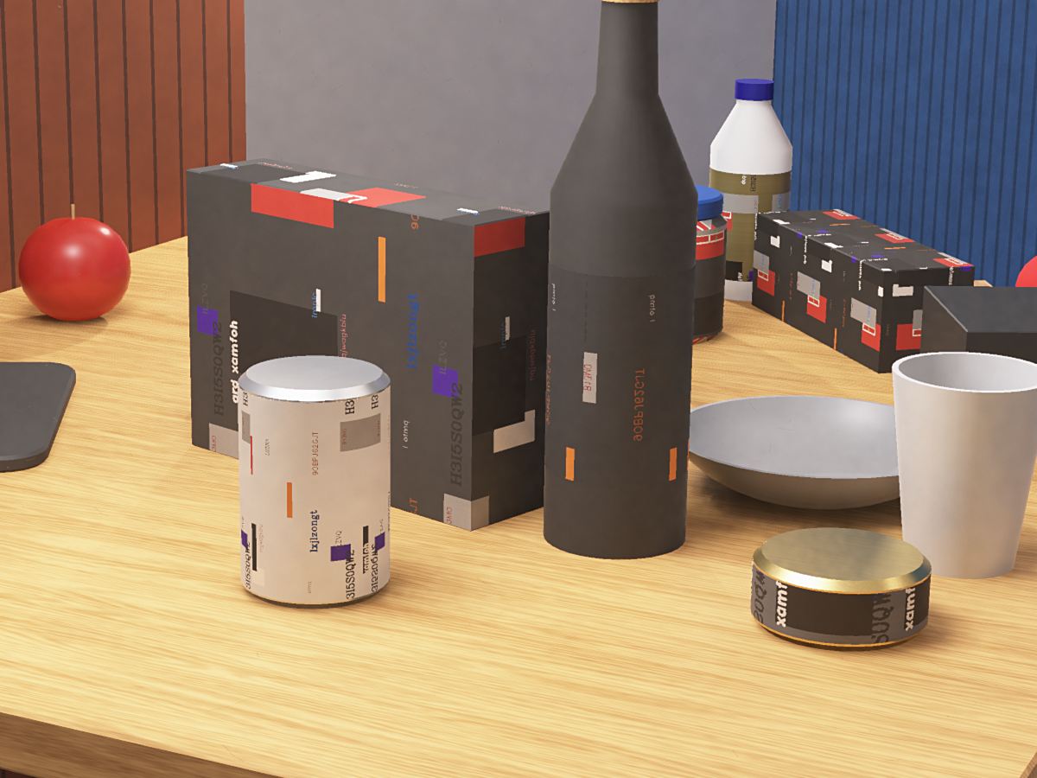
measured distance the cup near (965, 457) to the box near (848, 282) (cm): 47
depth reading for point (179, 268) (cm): 186
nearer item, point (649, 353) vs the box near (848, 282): point (649, 353)
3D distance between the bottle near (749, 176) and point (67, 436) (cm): 61
